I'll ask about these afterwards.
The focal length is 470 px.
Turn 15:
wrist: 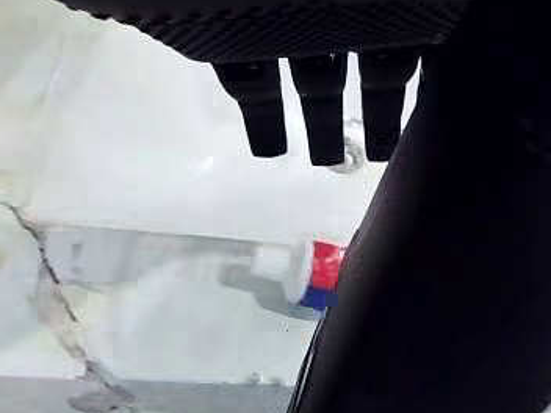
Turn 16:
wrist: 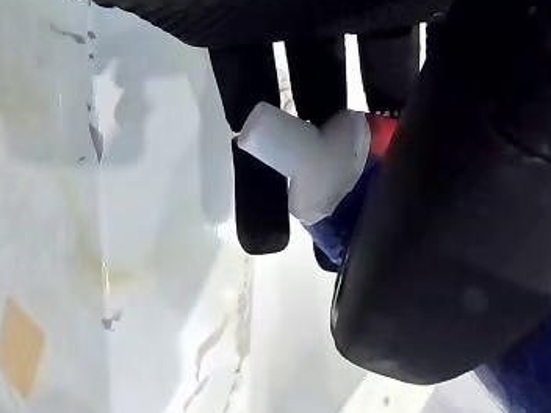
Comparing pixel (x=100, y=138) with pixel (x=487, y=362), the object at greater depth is pixel (x=100, y=138).
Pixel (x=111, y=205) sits nineteen centimetres from the camera.
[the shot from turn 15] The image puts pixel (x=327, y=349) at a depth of eight centimetres.
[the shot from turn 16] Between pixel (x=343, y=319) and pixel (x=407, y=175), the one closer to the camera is pixel (x=407, y=175).
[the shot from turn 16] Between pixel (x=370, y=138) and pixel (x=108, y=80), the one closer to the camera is pixel (x=370, y=138).
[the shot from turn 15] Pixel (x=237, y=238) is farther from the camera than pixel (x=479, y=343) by twenty-six centimetres.
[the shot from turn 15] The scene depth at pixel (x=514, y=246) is five centimetres.
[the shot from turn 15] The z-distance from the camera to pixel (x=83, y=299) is twenty-nine centimetres.
